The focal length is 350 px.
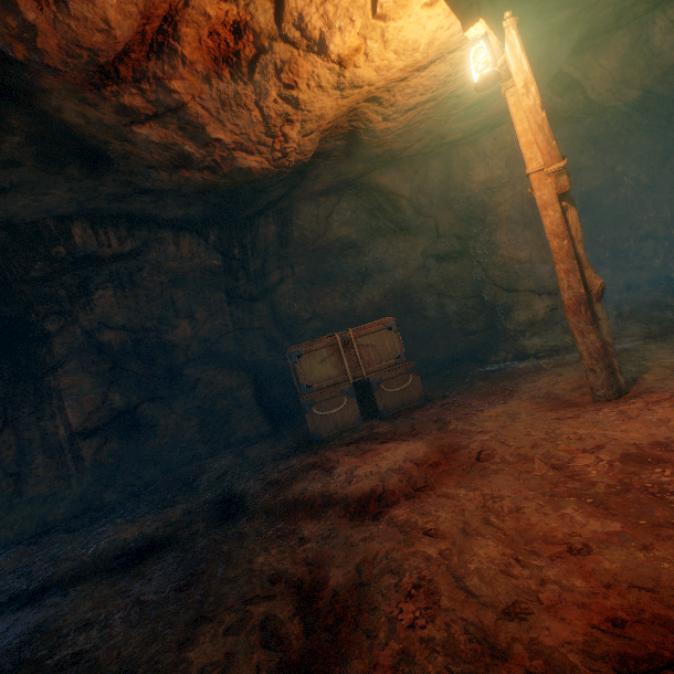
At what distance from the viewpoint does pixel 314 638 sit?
6.86ft

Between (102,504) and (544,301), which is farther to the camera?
(544,301)

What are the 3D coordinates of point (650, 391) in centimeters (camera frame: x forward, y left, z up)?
(403, -364, -63)

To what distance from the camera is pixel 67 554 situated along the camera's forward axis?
15.0 ft

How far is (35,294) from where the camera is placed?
6.87 meters

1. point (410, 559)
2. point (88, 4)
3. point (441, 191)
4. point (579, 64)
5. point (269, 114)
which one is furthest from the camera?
point (441, 191)

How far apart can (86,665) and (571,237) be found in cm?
586

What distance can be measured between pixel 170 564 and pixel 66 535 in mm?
3016

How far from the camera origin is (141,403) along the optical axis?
783cm

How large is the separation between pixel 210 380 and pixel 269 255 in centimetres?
363

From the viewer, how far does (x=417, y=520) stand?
2813 mm

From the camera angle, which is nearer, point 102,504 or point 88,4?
point 88,4

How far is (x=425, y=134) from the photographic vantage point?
6453 mm

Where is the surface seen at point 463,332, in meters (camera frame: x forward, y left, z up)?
(9.89, -3.57, 0.14)

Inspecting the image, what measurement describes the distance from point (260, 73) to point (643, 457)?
5.26 metres

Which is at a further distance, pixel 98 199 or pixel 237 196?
pixel 237 196

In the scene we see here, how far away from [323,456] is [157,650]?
2860mm

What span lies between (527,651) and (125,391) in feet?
26.9

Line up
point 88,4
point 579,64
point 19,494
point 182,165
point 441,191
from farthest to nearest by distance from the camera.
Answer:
point 441,191 → point 579,64 → point 19,494 → point 182,165 → point 88,4

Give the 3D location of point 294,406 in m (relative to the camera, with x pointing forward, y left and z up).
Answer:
(9.33, 1.11, -1.82)

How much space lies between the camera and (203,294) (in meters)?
9.47

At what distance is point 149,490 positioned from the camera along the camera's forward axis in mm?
6687

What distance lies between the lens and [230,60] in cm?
383
